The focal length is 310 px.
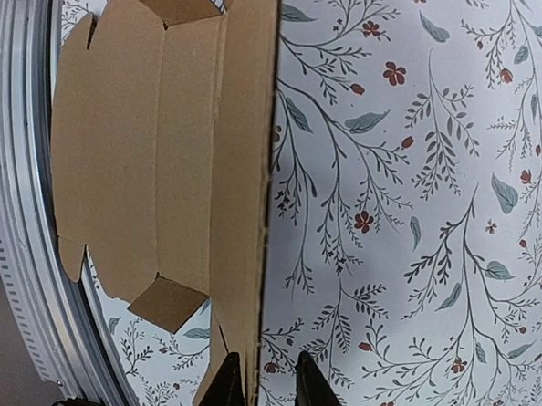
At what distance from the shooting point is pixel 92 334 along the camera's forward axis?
0.271 m

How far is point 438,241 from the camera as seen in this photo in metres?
0.201

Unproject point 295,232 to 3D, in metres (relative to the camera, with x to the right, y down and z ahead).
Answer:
(0.017, 0.020, 0.217)

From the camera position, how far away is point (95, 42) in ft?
0.686

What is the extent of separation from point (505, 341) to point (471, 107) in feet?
0.660

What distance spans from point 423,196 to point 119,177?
0.223 meters

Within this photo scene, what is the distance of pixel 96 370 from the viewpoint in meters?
0.275

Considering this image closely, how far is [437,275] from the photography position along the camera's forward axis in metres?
0.205

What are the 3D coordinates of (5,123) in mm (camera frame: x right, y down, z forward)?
(-291, -88, 246)

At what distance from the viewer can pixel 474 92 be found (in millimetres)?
181

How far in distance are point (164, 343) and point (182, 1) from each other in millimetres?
272

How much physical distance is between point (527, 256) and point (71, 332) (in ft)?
1.457

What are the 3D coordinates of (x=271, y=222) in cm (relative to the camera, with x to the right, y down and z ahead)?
(0.0, 1.3, 21.9)

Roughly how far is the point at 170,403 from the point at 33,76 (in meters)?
0.366

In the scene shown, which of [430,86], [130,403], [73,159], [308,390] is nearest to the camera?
[308,390]

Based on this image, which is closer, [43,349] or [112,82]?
[112,82]

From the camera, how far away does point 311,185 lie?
0.690 feet

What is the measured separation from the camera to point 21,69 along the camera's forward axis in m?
0.235

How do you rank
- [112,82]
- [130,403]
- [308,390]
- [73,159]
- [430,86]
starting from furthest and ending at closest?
[130,403]
[73,159]
[112,82]
[430,86]
[308,390]

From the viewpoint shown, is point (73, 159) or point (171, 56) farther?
point (73, 159)

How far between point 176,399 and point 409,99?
1.099 ft

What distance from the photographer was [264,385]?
24.2 cm

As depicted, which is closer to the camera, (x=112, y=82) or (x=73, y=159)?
(x=112, y=82)
